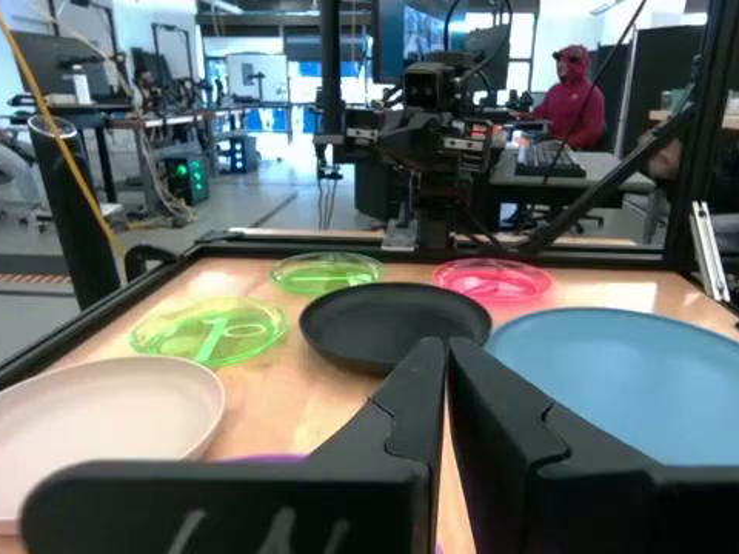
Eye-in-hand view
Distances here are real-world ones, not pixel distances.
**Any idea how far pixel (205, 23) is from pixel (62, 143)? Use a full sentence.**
Pixel (205, 23) and pixel (62, 143) sit about 399.2 centimeters from each other.

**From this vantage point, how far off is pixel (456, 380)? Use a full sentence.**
Looking through the camera, pixel (456, 380) is about 9.6 centimeters away.

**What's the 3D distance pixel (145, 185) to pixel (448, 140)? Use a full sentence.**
Going straight from pixel (145, 185) to pixel (448, 140) covers 377.2 centimeters.

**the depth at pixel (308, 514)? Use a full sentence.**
The estimated depth of pixel (308, 514) from the camera is 3.6 centimeters.

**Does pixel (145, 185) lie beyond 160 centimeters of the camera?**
Yep

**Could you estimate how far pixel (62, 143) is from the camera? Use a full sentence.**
The camera is separated from pixel (62, 143) by 125.2 centimeters.

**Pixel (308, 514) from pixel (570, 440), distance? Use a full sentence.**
A straight line from pixel (308, 514) to pixel (570, 440) would be 3.9 centimeters long.

